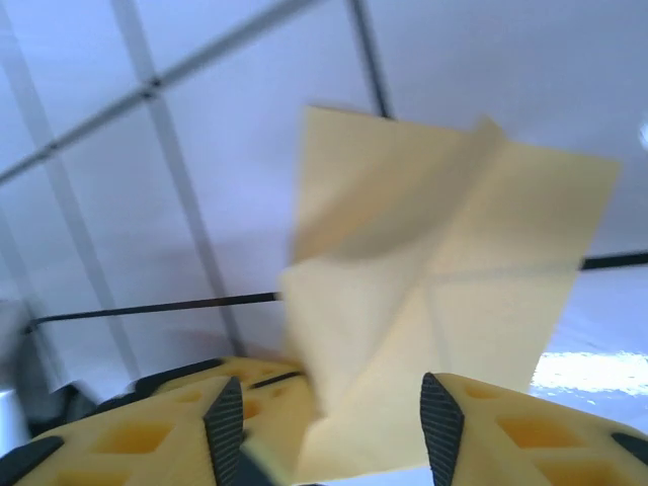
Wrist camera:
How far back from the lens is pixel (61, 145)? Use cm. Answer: 21.5cm.
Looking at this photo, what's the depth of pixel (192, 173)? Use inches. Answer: 6.8in.
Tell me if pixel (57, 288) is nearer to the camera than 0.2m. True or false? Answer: False.
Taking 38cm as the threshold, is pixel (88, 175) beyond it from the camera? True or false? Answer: False.
